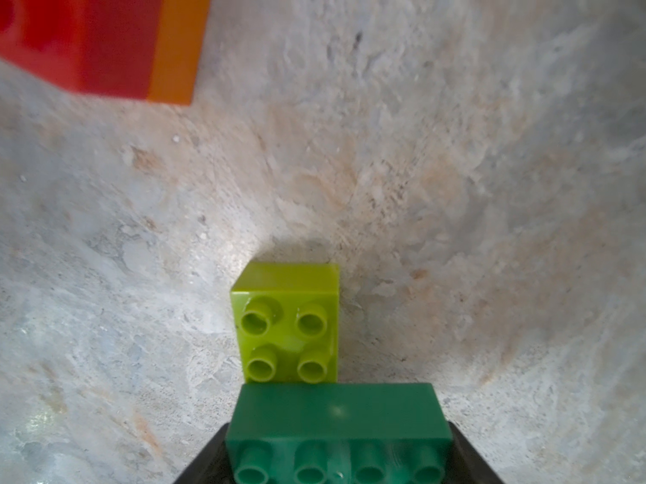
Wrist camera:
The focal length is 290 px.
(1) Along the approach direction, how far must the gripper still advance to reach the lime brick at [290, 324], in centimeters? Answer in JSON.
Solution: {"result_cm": 0.6}
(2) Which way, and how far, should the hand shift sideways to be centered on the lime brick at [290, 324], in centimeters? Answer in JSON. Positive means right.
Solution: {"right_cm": -1.3}
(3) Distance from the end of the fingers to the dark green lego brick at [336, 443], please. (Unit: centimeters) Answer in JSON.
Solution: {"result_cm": 2.0}
